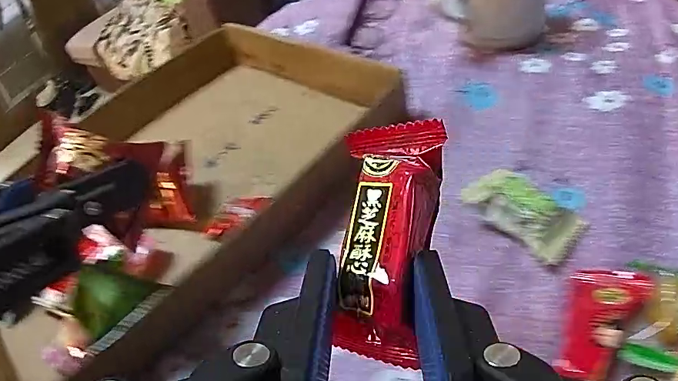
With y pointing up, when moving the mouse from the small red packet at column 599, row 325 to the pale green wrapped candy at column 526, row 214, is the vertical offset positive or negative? positive
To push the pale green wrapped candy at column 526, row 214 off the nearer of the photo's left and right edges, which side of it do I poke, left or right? left
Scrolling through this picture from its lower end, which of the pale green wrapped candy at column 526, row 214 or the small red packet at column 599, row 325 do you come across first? the small red packet
